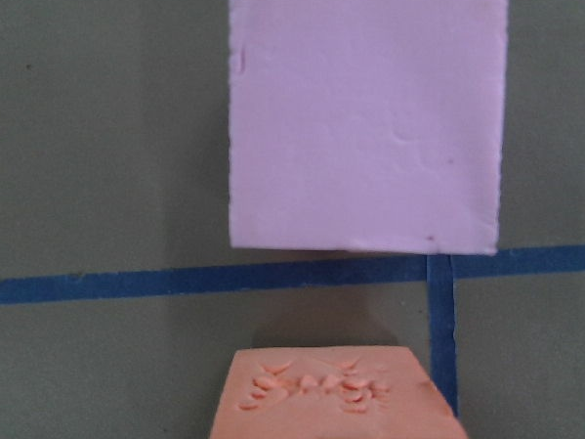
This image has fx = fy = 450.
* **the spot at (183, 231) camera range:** 166 mm
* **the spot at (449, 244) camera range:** 105 mm
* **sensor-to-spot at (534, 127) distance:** 160 mm
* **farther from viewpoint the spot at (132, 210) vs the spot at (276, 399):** the spot at (132, 210)
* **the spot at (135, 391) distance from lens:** 171 mm
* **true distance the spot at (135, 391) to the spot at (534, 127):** 175 mm
